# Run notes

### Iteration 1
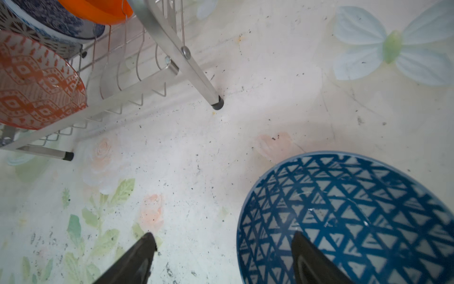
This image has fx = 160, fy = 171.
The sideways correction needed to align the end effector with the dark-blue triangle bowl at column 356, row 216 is 104 millimetres to the right.

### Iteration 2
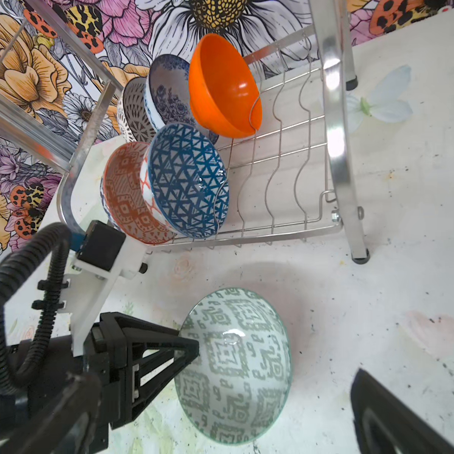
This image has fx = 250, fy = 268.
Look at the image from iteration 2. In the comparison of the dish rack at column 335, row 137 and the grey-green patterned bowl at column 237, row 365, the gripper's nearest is the dish rack.
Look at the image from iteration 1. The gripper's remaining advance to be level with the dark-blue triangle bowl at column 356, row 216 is 25 millimetres.
